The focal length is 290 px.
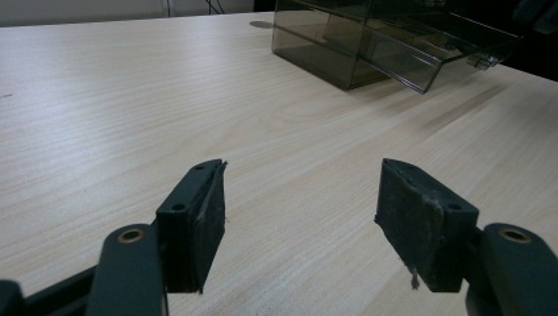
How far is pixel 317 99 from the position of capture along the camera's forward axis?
0.37 meters

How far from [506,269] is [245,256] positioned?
5.89 inches

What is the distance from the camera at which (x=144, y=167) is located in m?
0.23

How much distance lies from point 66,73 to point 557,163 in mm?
583

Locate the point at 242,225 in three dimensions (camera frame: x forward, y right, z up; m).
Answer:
(0.200, -0.025, -0.047)

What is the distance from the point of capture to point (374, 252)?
0.20m

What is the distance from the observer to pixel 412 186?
82 mm

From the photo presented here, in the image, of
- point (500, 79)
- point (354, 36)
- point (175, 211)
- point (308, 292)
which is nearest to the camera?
point (175, 211)

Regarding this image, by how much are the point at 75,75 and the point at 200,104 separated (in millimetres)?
164

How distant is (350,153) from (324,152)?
27 mm

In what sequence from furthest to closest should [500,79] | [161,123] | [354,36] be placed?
[500,79]
[354,36]
[161,123]

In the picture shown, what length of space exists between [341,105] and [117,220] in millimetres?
278

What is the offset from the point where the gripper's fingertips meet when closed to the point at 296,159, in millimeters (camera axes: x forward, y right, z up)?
(152, 7, 6)

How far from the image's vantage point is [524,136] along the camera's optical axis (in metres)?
0.36

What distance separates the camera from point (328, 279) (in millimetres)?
176

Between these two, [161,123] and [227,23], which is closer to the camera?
[161,123]

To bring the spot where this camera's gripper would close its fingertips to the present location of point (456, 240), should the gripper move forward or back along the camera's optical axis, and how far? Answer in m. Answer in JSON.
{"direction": "back", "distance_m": 0.044}

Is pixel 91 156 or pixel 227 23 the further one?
pixel 227 23

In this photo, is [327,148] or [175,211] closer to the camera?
[175,211]

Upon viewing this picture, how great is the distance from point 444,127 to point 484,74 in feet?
1.01

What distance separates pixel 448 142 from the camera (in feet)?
1.07

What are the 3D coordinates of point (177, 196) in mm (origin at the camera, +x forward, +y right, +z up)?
(74, -27, -10)

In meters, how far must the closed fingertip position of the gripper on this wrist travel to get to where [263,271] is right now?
0.09

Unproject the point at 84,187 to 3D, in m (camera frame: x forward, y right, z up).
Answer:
(0.210, -0.144, -0.022)

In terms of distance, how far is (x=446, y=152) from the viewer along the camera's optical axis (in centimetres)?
31.0

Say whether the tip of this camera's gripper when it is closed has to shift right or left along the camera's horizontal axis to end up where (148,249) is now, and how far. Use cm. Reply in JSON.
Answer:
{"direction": "left", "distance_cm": 3.7}

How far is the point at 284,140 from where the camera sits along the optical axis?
0.29 m
